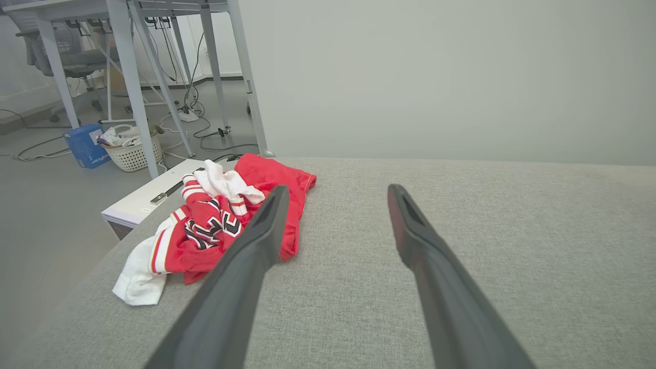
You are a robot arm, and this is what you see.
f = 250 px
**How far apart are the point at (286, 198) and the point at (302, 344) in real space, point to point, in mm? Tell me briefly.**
Estimated: 164 millimeters.

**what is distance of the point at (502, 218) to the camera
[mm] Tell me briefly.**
About 299 millimeters.

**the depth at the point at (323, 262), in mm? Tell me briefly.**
264 millimeters or so.

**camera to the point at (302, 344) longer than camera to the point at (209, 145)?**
no

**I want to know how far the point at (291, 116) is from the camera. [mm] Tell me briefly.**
Looks like 698 millimeters.

